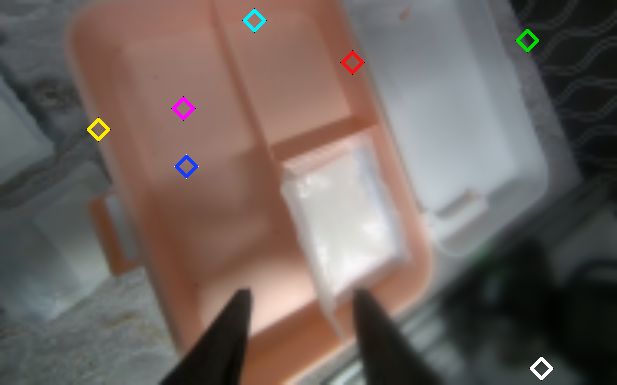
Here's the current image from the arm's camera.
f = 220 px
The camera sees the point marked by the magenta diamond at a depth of 14 cm.
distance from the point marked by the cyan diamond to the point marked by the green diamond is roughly 55 cm
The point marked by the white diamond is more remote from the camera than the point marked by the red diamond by 12 cm.
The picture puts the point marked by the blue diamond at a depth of 14 cm.
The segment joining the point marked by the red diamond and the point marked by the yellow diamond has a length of 15 cm.
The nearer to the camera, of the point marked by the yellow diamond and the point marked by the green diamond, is the point marked by the yellow diamond.
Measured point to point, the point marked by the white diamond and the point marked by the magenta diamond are 47 cm apart.
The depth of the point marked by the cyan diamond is 15 cm.
